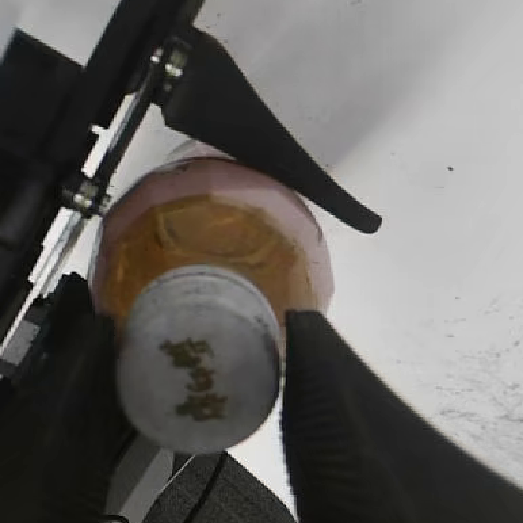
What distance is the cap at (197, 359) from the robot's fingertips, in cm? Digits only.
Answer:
1.1
